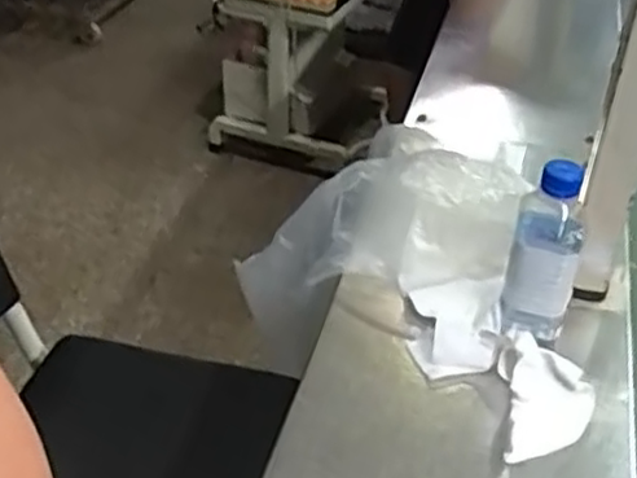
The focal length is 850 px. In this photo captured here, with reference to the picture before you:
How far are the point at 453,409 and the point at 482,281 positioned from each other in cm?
14.8

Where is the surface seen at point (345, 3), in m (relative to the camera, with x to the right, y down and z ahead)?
(0.063, -0.545, 1.984)

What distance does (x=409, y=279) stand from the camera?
2.606 ft

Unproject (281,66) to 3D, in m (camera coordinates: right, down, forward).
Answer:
(-0.088, -0.415, 2.074)

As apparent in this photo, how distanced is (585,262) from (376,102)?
1583 millimetres

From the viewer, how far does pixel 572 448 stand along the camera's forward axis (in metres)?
0.640

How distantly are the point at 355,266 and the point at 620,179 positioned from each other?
9.90 inches

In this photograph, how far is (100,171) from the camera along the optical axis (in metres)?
2.269

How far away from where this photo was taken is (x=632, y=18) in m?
0.640

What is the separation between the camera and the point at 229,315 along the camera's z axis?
164.5cm

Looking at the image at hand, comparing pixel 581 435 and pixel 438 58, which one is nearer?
pixel 581 435

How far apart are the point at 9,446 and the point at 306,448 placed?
331mm

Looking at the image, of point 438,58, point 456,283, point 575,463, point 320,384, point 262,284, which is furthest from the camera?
point 438,58

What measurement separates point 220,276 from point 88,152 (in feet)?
2.564

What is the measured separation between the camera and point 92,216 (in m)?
2.131

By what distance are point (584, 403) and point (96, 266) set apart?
1368 millimetres

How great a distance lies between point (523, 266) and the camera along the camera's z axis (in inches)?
27.97

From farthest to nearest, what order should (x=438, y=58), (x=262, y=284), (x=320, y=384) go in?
(x=438, y=58) → (x=262, y=284) → (x=320, y=384)

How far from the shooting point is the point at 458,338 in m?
0.727

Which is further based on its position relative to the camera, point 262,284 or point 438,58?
point 438,58

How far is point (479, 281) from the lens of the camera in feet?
2.549

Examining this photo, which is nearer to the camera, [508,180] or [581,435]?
[581,435]

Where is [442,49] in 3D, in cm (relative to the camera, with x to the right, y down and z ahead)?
(17.9, -27.3, 122.9)
